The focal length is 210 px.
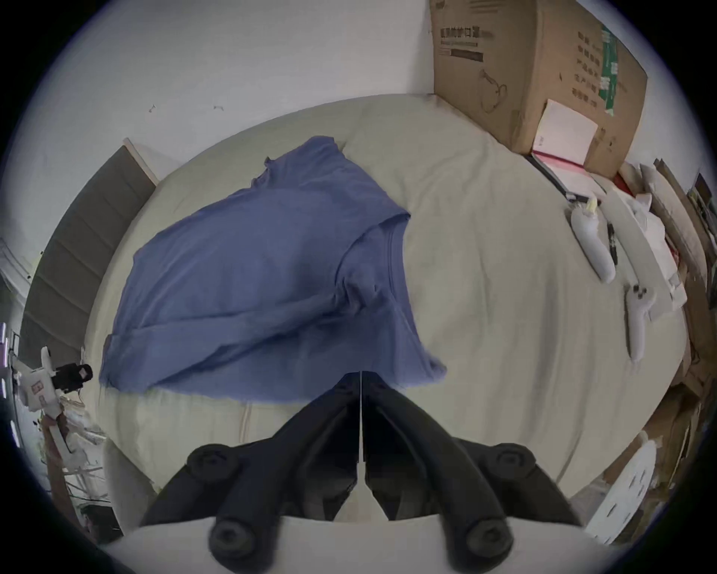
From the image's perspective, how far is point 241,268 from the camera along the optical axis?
26.1cm

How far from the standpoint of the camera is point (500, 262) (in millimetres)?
213

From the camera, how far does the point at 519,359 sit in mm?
162

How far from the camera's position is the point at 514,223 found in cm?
23.6

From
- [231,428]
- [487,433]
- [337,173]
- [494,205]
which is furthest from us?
[337,173]

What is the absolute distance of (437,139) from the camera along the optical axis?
1.200ft

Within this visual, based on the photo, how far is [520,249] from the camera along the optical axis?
21.7 centimetres

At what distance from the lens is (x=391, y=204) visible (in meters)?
0.276

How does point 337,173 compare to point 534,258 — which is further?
point 337,173

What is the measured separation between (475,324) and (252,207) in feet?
1.250

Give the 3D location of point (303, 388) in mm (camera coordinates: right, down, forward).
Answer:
(-48, 88, 168)

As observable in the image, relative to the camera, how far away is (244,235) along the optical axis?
293 mm

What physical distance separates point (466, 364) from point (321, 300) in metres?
0.153

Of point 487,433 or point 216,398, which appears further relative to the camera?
point 216,398

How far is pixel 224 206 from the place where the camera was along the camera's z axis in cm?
35.7

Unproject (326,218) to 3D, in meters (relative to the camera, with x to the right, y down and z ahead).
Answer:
(-0.044, -0.095, 0.281)

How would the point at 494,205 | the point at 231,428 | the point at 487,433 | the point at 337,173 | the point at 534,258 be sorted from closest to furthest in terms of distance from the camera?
1. the point at 487,433
2. the point at 231,428
3. the point at 534,258
4. the point at 494,205
5. the point at 337,173

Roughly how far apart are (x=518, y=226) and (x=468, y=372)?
21.3cm

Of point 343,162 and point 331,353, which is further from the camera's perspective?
point 343,162

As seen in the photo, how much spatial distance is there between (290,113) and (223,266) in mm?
795

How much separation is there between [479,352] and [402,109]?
0.691m

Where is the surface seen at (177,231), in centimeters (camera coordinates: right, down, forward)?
(-42.1, -13.1, 36.6)

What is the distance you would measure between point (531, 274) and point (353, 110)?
684mm
